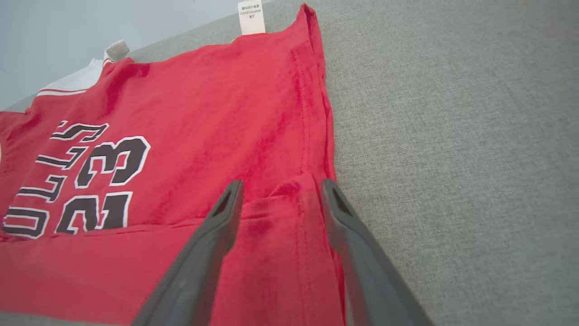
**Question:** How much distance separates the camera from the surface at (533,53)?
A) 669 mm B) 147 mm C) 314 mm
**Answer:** B)

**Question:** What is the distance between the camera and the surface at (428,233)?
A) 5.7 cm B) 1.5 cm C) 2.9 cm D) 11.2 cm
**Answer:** D)

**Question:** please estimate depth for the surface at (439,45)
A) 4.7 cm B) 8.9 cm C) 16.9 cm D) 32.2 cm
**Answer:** C)

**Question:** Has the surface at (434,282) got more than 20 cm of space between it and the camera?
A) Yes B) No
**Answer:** B)

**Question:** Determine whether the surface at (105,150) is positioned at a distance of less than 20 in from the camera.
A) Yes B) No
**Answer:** A)

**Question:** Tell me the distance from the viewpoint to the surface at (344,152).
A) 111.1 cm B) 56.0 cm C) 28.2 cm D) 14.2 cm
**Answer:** D)

